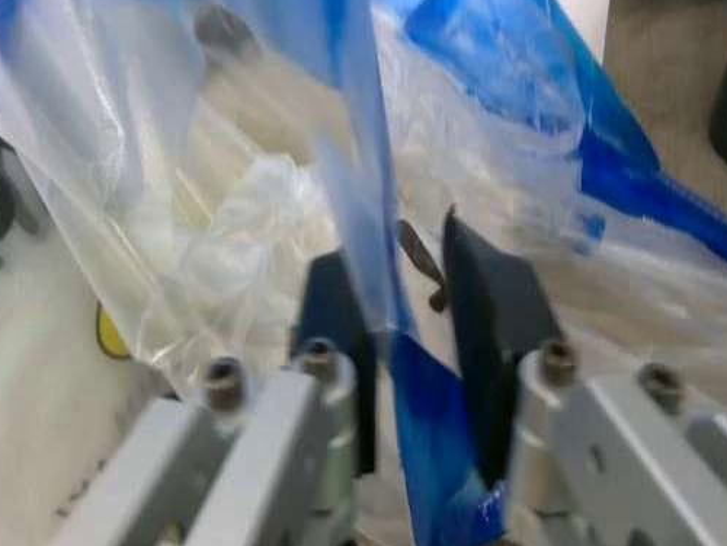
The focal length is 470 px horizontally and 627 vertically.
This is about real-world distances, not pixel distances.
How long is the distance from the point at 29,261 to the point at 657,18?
1.016 metres

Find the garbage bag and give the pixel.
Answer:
[388,262]

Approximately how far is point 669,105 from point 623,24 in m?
0.191

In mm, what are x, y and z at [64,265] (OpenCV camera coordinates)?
(-139, -3, 222)

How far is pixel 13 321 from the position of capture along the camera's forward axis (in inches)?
8.35

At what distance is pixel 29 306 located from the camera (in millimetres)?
215

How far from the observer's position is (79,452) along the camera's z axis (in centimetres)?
25.7

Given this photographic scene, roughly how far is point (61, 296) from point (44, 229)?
2.7 cm

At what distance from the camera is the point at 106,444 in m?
0.268

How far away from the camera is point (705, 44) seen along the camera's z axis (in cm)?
79.6

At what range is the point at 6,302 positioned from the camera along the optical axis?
0.680 feet

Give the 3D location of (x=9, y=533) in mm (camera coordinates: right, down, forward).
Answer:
(-178, 98, 243)

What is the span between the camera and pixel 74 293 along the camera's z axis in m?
0.230

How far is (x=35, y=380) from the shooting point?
0.228 metres

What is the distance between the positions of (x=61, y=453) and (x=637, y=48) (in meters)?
0.964
